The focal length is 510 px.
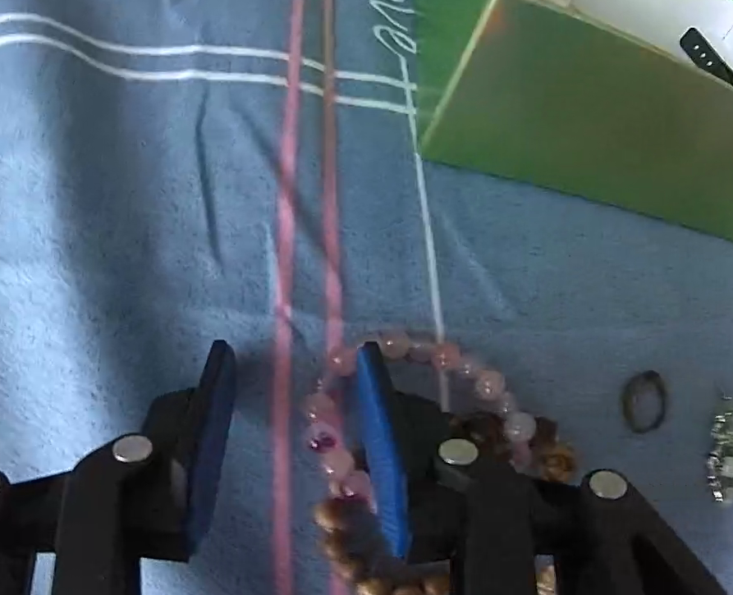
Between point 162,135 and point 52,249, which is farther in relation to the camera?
point 162,135

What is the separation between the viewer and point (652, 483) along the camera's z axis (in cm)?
14.5

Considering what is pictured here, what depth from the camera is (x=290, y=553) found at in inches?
4.53

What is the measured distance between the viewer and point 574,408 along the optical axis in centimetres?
14.9

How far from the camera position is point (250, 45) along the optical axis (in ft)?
0.563

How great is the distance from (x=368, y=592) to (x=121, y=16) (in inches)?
8.67

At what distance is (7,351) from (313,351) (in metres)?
0.086

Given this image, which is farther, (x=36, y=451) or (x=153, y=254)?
(x=153, y=254)

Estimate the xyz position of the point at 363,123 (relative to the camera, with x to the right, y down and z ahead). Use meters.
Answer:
(0.000, -0.061, 0.170)

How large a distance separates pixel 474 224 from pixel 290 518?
0.107 meters

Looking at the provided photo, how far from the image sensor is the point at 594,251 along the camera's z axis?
0.174 meters

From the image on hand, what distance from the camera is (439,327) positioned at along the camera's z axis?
0.148 meters

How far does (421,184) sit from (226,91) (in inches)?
2.96

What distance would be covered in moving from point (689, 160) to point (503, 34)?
91 millimetres

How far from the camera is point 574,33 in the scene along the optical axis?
0.365ft

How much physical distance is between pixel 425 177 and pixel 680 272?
11.8cm

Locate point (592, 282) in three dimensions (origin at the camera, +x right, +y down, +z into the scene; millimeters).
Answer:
(81, -3, 168)

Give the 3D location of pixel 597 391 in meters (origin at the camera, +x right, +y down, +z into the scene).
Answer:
(0.077, 0.032, 0.153)

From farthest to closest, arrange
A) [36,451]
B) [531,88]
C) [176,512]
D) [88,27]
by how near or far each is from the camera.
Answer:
[88,27] > [531,88] > [36,451] > [176,512]

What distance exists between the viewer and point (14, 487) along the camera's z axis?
68 mm

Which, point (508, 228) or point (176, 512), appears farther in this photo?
point (508, 228)

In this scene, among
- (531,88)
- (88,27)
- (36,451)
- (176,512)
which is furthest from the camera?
(88,27)

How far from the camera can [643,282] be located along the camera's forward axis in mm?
175
